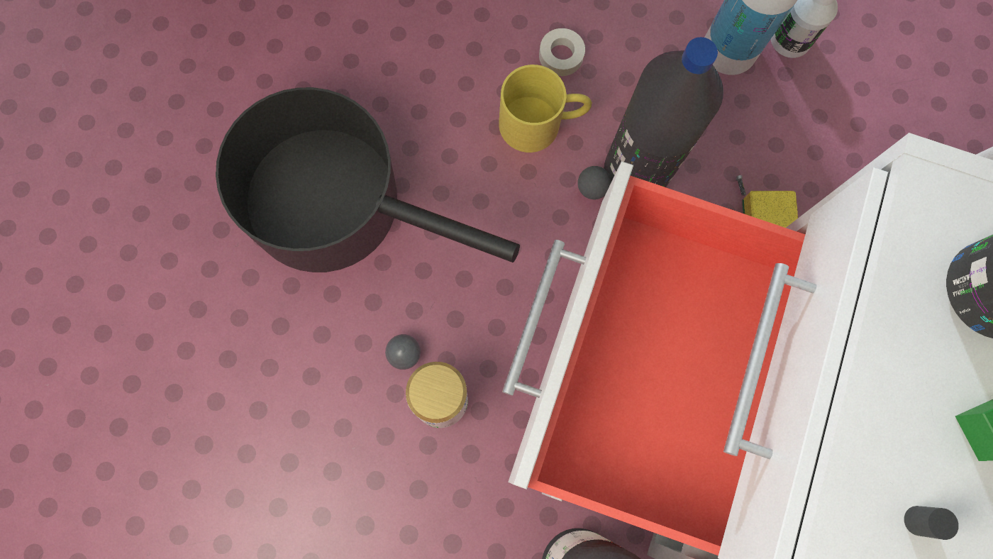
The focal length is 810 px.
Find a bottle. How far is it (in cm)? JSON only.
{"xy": [667, 113], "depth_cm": 81.9}
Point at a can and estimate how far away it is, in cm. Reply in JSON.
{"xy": [437, 394], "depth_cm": 87.1}
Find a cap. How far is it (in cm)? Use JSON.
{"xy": [931, 522], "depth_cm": 51.5}
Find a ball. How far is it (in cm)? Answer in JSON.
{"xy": [594, 182], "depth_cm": 101.6}
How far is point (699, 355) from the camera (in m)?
0.849
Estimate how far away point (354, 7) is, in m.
1.108
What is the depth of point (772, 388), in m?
0.680
